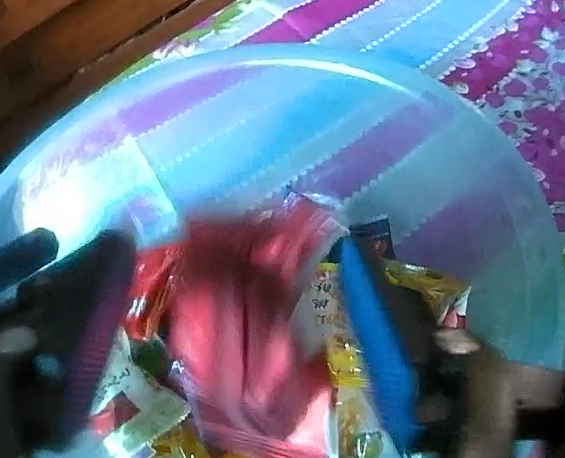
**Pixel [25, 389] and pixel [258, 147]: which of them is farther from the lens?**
pixel [258, 147]

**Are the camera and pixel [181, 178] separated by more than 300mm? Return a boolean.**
true

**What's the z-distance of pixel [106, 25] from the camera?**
approximately 1040mm

